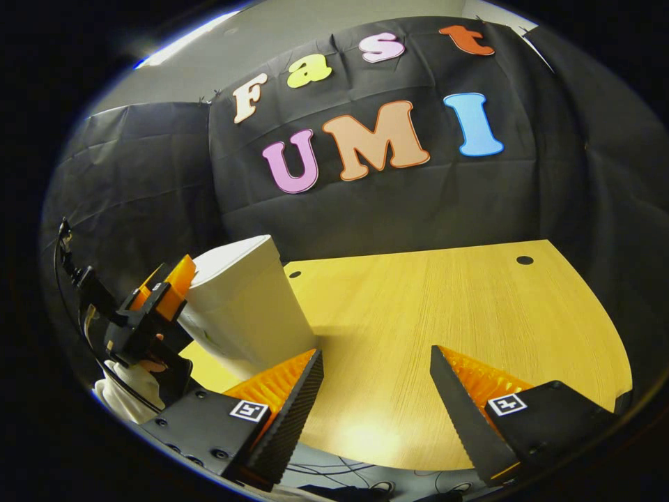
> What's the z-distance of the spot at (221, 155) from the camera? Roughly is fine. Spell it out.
One thousand one hundred twenty-eight millimetres
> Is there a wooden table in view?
Yes
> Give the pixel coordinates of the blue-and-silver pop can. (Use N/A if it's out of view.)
N/A
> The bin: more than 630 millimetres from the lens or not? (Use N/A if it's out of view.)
No
